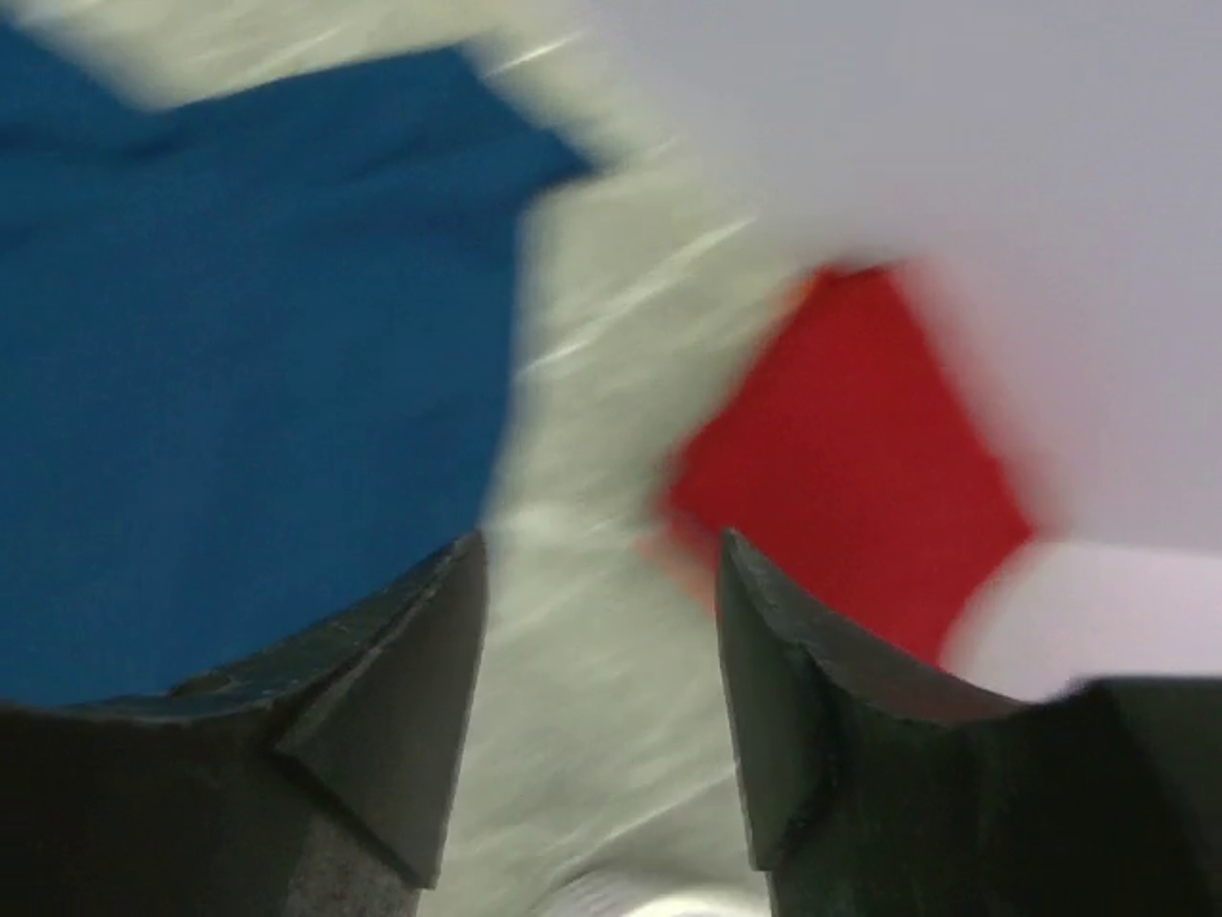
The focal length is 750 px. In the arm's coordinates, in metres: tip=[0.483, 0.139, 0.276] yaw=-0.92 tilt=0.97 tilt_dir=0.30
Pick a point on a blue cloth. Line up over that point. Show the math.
Blue cloth: pixel (256, 285)
Going straight down, the gripper lands at: (394, 496)
Offset right in the picture ≈ -0.065 m
Offset up in the picture ≈ 0.102 m
Picture right, in the arm's axes = (cos(yaw), sin(yaw)) = (cos(-0.92), sin(-0.92)) = (0.606, -0.796)
Picture up, in the arm's axes = (-sin(yaw), cos(yaw)) = (0.796, 0.606)
Move = offset right × picture right + offset up × picture up = -0.065 × (0.606, -0.796) + 0.102 × (0.796, 0.606) = (0.042, 0.114) m
Target = tip + move = (0.483, 0.139) + (0.042, 0.114) = (0.525, 0.253) m
Distance to move = √(0.042² + 0.114²) = 0.121 m
Lined up before the move (within 0.02 m)? 0.121 ≥ 0.02, so no
